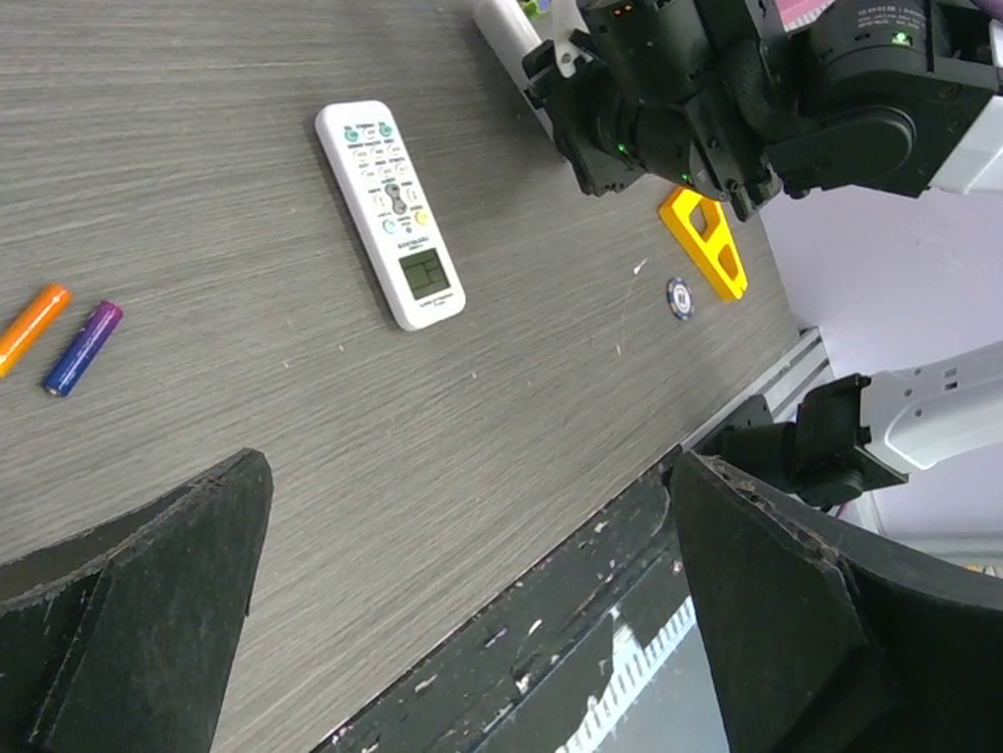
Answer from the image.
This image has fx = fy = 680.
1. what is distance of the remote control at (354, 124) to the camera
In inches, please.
The camera sees the remote control at (354, 124) at a depth of 14.8 in.
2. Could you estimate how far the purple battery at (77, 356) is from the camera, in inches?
Relative to the camera, the purple battery at (77, 356) sits at a depth of 10.7 in.
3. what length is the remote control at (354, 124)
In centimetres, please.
End to end, the remote control at (354, 124) spans about 13.0 cm.
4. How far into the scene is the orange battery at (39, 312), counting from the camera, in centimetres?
Relative to the camera, the orange battery at (39, 312) sits at a depth of 26.6 cm.
